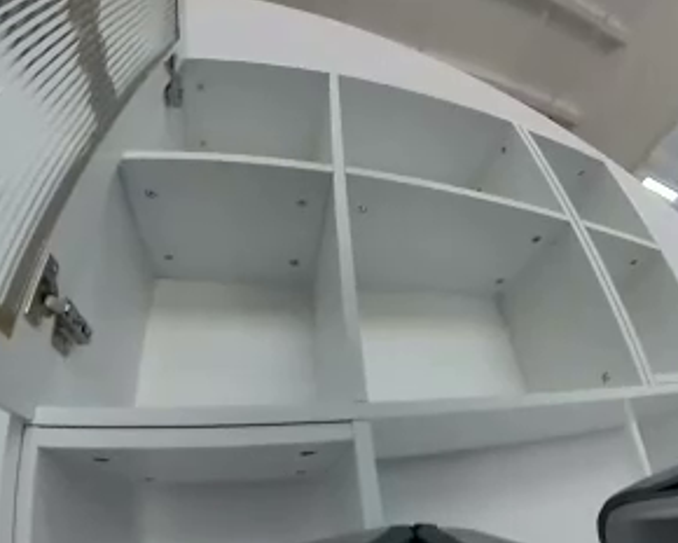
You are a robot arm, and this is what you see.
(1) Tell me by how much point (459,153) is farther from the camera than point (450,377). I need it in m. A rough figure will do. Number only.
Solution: 0.23
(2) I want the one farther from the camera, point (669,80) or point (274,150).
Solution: point (669,80)
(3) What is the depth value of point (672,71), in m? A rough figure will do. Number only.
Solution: 3.25
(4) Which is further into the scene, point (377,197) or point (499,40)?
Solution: point (499,40)
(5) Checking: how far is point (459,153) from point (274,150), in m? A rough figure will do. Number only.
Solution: 0.41
